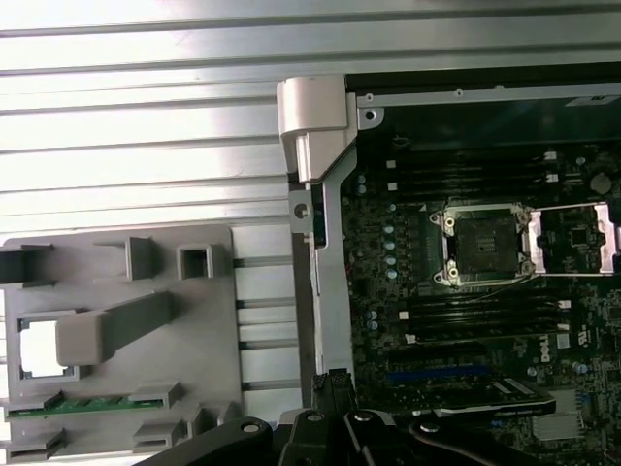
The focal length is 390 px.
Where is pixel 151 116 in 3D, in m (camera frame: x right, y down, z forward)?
(-0.154, -0.119, 0.377)

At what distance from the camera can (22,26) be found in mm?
378

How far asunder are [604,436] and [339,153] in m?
0.38

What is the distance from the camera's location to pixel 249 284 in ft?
1.23

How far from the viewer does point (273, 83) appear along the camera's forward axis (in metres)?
0.38

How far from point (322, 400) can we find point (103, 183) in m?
0.33

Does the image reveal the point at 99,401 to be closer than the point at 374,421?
No

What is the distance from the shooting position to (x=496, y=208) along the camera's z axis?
1.174 feet

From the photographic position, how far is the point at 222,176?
37.6 cm

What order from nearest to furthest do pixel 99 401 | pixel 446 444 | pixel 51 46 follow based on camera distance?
pixel 446 444
pixel 99 401
pixel 51 46

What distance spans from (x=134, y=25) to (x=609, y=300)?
53.3 centimetres

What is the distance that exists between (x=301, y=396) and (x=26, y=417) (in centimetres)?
24.5

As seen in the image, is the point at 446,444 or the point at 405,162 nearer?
the point at 446,444

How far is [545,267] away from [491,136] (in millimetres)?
130

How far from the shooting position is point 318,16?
383 millimetres

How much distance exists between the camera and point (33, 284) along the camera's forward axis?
1.110 feet

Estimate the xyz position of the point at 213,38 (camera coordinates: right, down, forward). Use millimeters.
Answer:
(-94, -198, 380)

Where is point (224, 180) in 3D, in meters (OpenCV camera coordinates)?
(-0.082, -0.055, 0.376)

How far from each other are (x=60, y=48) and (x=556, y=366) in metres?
0.57

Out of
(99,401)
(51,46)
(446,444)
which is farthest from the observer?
(51,46)

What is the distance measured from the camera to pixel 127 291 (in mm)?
365

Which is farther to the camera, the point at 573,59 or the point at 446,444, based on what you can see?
the point at 573,59

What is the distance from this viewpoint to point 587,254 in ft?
1.19
